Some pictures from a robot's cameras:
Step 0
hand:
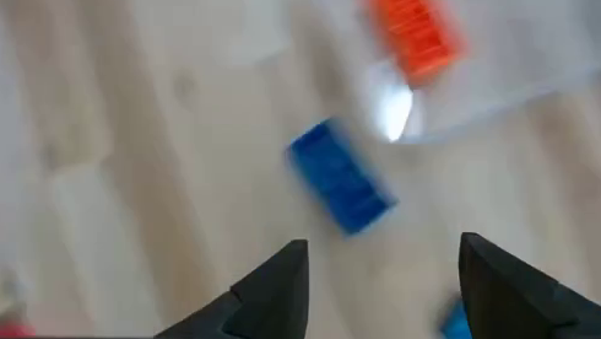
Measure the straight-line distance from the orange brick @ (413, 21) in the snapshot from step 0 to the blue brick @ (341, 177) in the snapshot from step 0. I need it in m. The straight-line distance between the orange brick @ (413, 21) in the snapshot from step 0 and the blue brick @ (341, 177) in the snapshot from step 0 is 0.097 metres.
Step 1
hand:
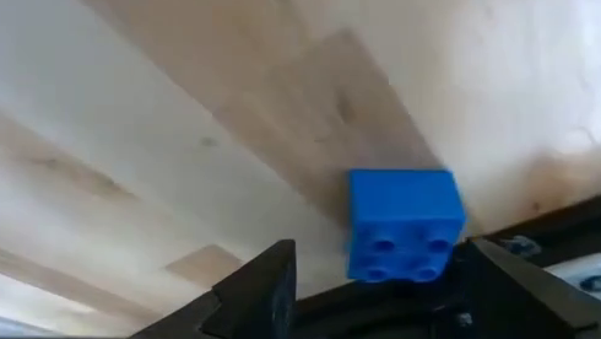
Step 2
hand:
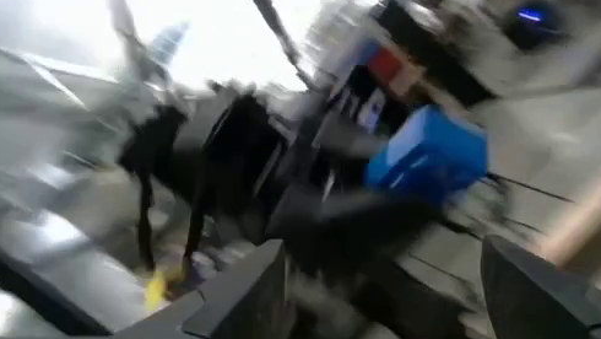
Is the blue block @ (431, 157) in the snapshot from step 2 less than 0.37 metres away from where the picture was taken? Yes.
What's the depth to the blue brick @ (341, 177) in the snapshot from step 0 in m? The camera's distance to the blue brick @ (341, 177) in the snapshot from step 0 comes out to 0.232 metres.
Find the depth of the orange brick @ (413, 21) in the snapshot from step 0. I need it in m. The scene depth at the orange brick @ (413, 21) in the snapshot from step 0 is 0.222 metres.
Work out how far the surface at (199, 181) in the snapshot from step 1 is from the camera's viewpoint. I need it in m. The range from the camera to the surface at (199, 181) in the snapshot from step 1 is 0.136 metres.
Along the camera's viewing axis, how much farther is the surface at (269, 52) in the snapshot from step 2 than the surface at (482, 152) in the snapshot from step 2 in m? How much farther the surface at (269, 52) in the snapshot from step 2 is than the surface at (482, 152) in the snapshot from step 2 from the camera: 3.446 metres.
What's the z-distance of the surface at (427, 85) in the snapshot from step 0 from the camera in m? From the lens, the surface at (427, 85) in the snapshot from step 0 is about 0.251 metres away.
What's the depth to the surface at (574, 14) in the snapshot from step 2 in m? As far as I can tell, the surface at (574, 14) in the snapshot from step 2 is 4.109 metres from the camera.
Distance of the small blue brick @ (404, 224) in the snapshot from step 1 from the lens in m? Relative to the camera, the small blue brick @ (404, 224) in the snapshot from step 1 sits at a depth of 0.114 metres.
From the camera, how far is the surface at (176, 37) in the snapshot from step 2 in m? The camera is separated from the surface at (176, 37) in the snapshot from step 2 by 3.436 metres.
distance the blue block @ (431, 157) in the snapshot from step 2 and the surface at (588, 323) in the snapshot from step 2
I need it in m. The vector from the blue block @ (431, 157) in the snapshot from step 2 to the surface at (588, 323) in the snapshot from step 2 has a length of 0.118 metres.
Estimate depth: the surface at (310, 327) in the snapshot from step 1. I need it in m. Along the camera's viewing axis, the surface at (310, 327) in the snapshot from step 1 is 0.170 metres out.
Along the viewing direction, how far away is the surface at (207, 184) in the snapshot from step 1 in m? Seen from the camera, the surface at (207, 184) in the snapshot from step 1 lies at a depth of 0.138 metres.
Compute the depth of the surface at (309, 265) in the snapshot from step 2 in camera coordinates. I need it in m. In camera coordinates, the surface at (309, 265) in the snapshot from step 2 has a depth of 0.215 metres.
